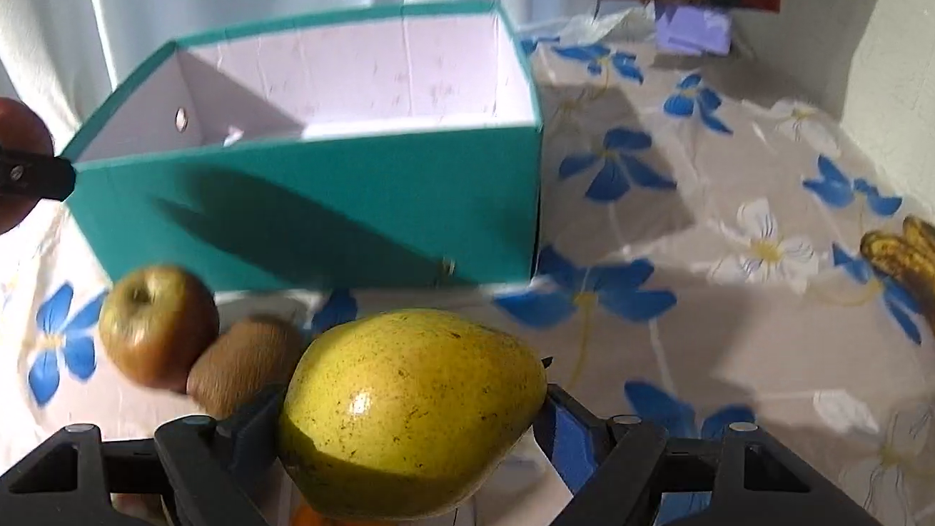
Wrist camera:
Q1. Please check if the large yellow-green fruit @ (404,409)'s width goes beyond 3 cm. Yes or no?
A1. Yes.

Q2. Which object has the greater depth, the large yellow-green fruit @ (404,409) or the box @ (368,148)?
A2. The box.

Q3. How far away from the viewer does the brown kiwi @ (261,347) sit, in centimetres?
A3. Approx. 25.5 cm.

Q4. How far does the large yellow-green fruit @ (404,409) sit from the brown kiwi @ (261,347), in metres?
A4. Approx. 0.170 m.

